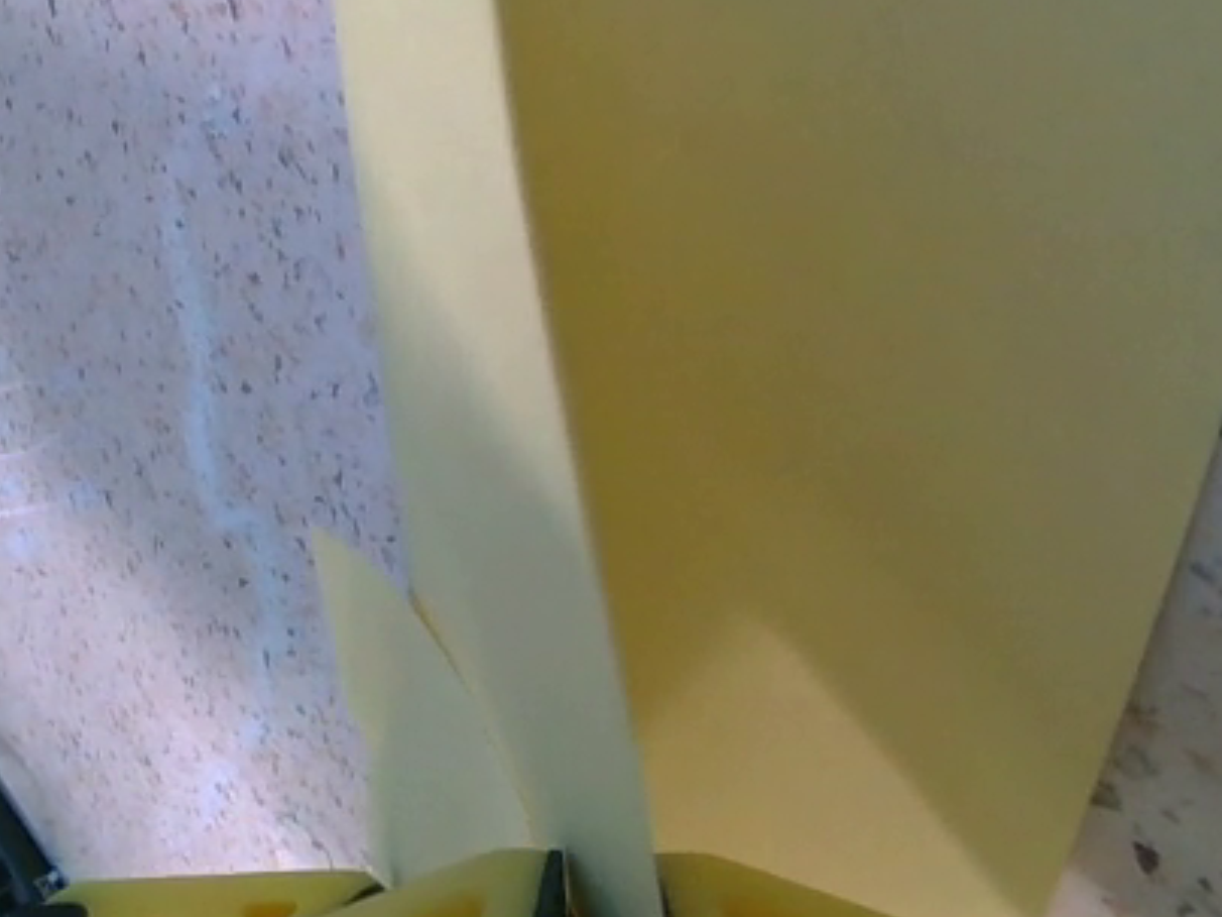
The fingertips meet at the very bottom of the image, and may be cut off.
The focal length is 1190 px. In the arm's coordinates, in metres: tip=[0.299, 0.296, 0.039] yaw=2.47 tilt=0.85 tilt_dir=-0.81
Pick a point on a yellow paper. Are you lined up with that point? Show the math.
Yellow paper: pixel (836, 92)
Spot straight below the gripper: (599, 906)
Error right in the picture ≈ 0.000 m
Error up in the picture ≈ 0.060 m
Picture right, in the arm's axes = (cos(yaw), sin(yaw)) = (cos(2.47), sin(2.47)) = (-0.783, 0.622)
Picture up, in the arm's axes = (-sin(yaw), cos(yaw)) = (-0.622, -0.783)
Move = error right × picture right + error up × picture up = 0.000 × (-0.783, 0.622) + 0.060 × (-0.622, -0.783) = (-0.037, -0.047) m
Target = tip + move = (0.299, 0.296) + (-0.037, -0.047) = (0.262, 0.249) m
Distance to move = √((-0.037)² + (-0.047)²) = 0.060 m
Lined up (within 0.02 m)? 0.060 ≥ 0.02, so no
